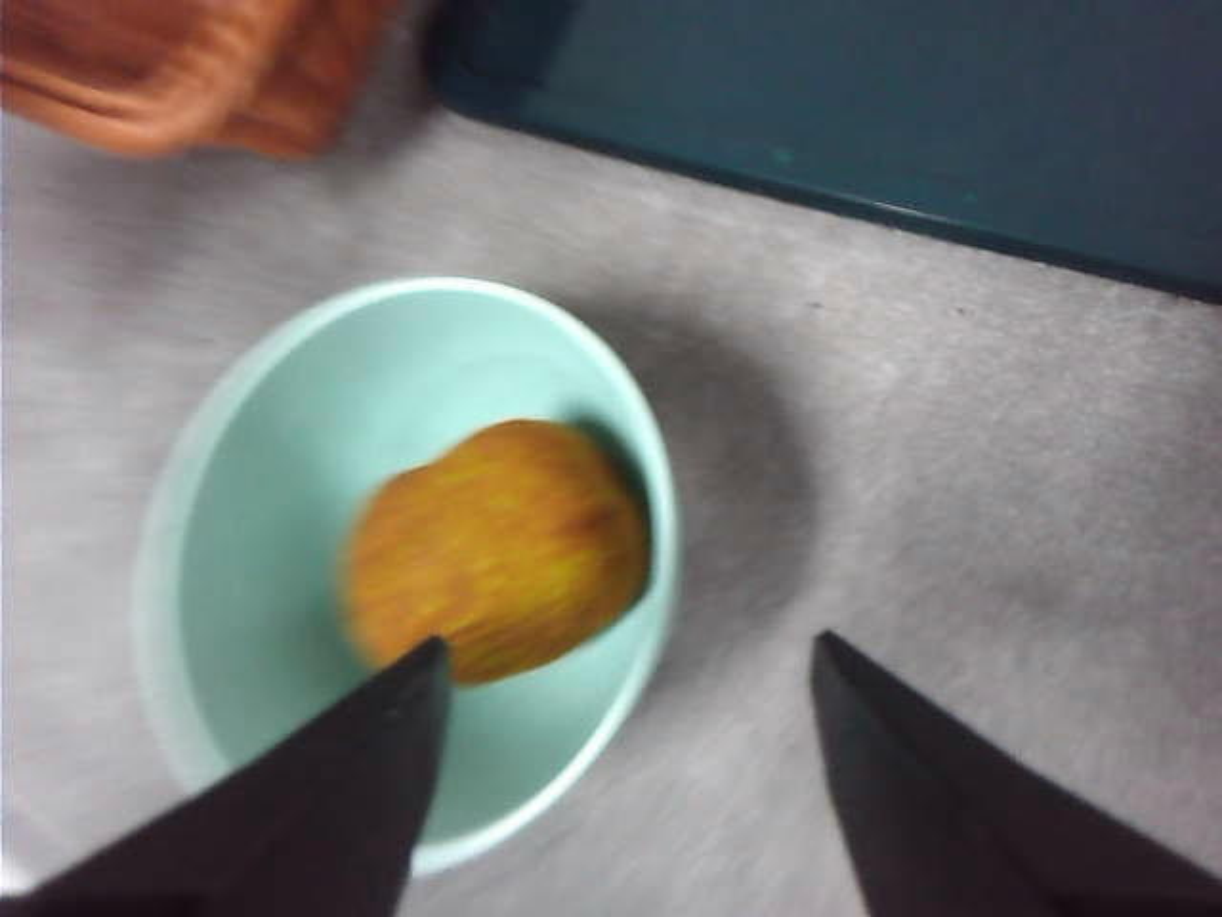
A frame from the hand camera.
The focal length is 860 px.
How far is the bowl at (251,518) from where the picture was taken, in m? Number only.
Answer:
0.206
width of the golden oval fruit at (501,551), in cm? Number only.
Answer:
7.0
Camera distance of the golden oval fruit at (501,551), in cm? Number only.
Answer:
18.0
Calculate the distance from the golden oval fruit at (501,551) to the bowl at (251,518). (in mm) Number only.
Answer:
68
